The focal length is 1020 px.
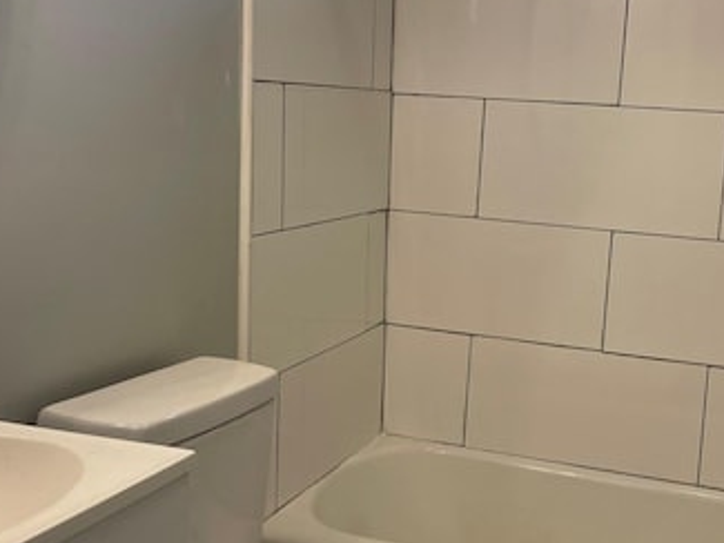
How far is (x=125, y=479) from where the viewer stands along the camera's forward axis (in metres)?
1.13

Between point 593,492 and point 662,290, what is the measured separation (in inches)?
20.9

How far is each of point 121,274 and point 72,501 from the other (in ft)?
2.16

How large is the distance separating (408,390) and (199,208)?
3.39 feet

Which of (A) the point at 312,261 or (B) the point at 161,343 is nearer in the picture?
(B) the point at 161,343

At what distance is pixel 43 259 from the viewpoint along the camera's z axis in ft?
4.96

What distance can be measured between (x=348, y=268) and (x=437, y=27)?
65cm

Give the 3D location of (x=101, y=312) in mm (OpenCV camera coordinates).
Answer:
(-402, 64, 1641)

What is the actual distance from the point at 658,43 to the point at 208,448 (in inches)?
55.8

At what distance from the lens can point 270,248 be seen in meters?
2.09

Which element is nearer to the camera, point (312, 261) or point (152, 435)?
point (152, 435)

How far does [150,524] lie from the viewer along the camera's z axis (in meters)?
1.18

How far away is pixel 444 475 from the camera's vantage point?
2640mm

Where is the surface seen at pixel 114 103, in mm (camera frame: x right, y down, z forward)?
(-379, -261, 1625)

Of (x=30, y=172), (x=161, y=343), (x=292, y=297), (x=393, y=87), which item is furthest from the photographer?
(x=393, y=87)

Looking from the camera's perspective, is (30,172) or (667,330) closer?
(30,172)

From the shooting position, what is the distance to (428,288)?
2.65 metres

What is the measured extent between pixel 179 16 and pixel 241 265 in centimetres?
49

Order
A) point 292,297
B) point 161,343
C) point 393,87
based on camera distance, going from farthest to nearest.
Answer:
point 393,87 → point 292,297 → point 161,343

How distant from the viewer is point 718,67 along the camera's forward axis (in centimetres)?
228

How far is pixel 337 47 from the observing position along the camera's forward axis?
2.29m

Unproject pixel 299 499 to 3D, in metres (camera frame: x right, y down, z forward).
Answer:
(-0.13, 0.50, 2.27)

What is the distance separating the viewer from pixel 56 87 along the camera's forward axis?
1.50 m
